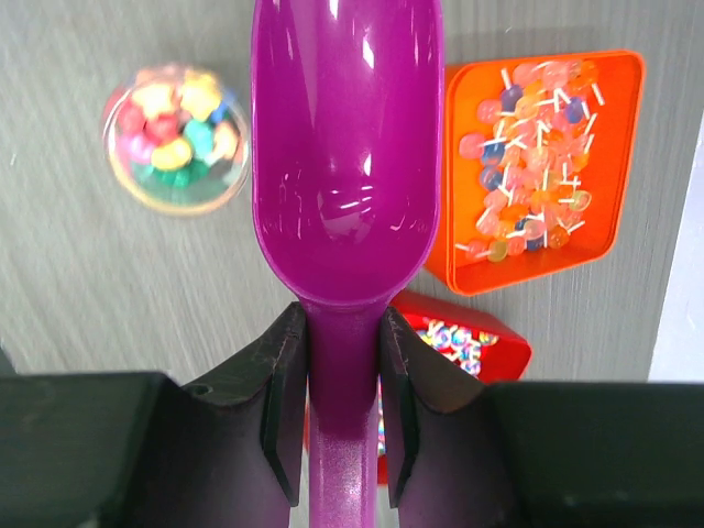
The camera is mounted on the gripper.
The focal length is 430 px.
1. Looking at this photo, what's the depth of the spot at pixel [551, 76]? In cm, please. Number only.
37.0
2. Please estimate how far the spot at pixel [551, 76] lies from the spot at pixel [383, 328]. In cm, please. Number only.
34.7
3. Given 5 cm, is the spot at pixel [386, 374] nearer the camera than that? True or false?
False
